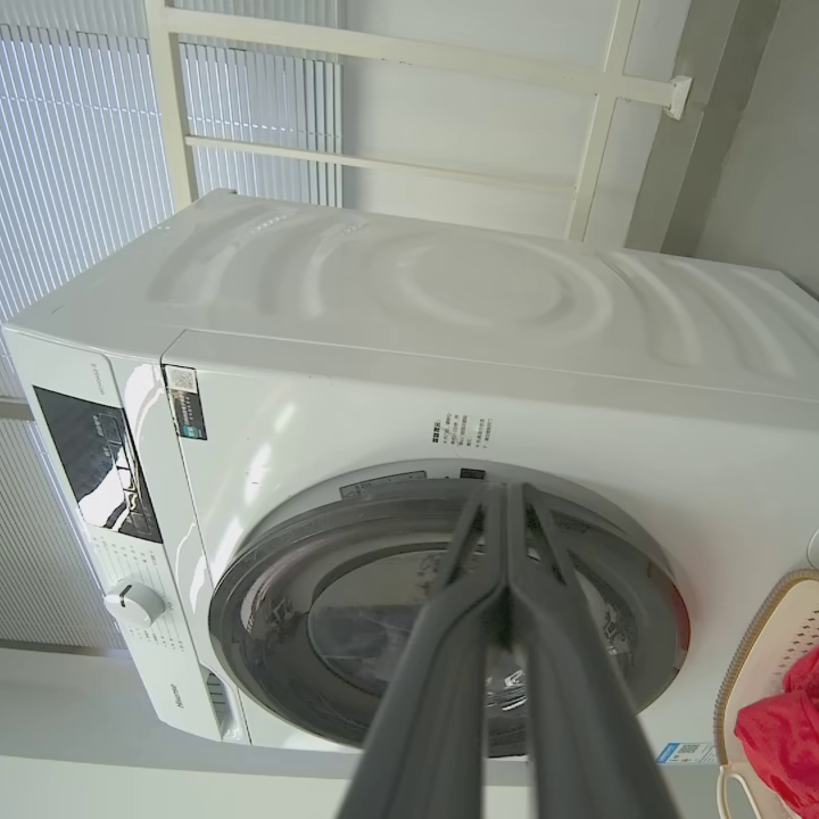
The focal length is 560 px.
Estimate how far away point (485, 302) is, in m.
0.557
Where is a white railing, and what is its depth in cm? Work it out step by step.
Position in the image: (603, 81)
Edges: (160, 120), (611, 120)
Size in the image = 611 - 160 = 451 px
True size: about 84.5 cm
Distance = focal length * true size / size in the image = 560 * 84.5 / 451 = 104.9 cm
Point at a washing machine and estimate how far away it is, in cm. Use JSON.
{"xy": [309, 365], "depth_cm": 42.8}
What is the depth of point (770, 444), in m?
0.445
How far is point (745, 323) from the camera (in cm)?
58.4
